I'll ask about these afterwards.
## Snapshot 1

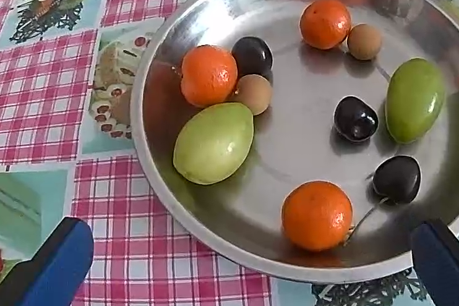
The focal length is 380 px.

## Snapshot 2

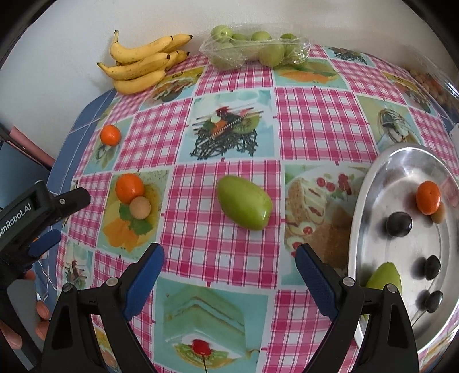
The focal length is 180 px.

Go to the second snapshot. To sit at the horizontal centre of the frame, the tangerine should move right.
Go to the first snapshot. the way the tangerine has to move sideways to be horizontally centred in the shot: left.
